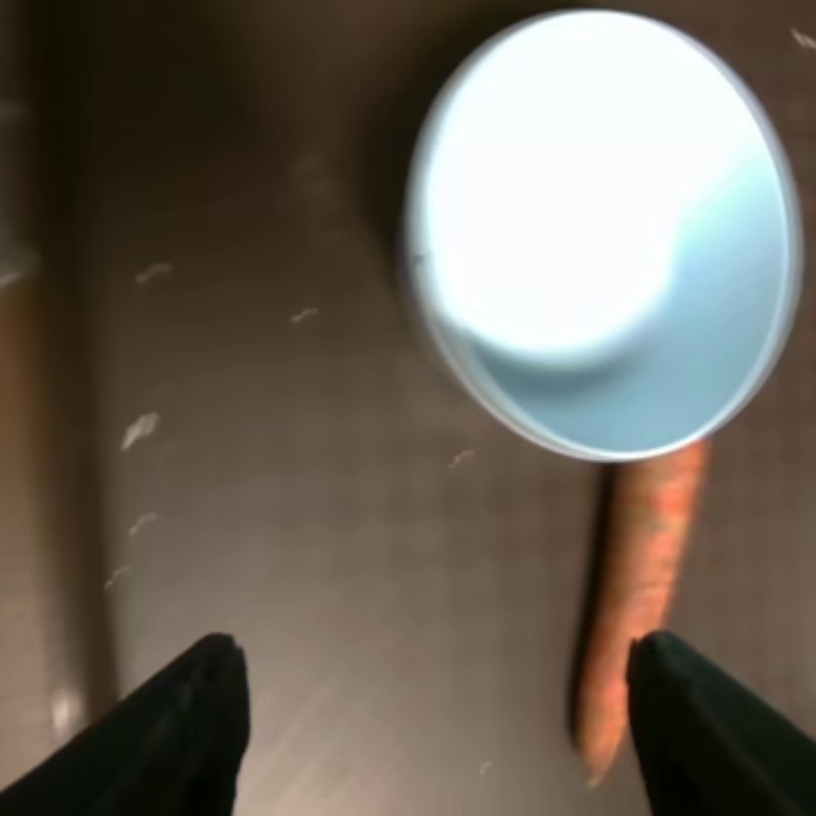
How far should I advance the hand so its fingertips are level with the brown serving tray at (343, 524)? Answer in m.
Around 0.114m.
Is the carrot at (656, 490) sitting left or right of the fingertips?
Right.
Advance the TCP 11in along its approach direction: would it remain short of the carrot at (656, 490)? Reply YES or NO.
NO.
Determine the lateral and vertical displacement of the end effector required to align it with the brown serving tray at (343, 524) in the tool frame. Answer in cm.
Left by 2.6cm; down by 5.7cm.
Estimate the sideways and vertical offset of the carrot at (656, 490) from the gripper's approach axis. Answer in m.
Right by 0.072m; down by 0.054m.
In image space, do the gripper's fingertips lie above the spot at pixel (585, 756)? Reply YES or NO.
YES.
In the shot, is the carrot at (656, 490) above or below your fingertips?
Above.
